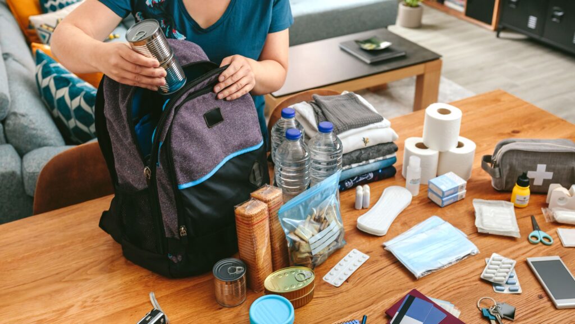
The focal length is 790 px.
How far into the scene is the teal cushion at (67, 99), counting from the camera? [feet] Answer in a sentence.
Along the camera's viewing axis, the teal cushion at (67, 99) is 8.4 ft out.
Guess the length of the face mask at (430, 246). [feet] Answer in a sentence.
The length of the face mask at (430, 246) is about 0.6 ft.
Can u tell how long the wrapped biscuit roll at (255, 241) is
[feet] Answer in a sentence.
Measured end to end, the wrapped biscuit roll at (255, 241) is approximately 0.6 ft.
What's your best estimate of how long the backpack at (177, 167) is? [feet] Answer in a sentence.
The maximum extent of the backpack at (177, 167) is roughly 1.6 ft.
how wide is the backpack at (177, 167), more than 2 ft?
No.
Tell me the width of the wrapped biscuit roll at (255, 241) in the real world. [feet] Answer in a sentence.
The width across the wrapped biscuit roll at (255, 241) works out to 0.2 ft.
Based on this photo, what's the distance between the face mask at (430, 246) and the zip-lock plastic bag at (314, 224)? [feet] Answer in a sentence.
The 3D distance between the face mask at (430, 246) and the zip-lock plastic bag at (314, 224) comes to 0.9 ft.
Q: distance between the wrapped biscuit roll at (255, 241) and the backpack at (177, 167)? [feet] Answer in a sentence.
Taking depth into account, the wrapped biscuit roll at (255, 241) and the backpack at (177, 167) are 0.7 ft apart.
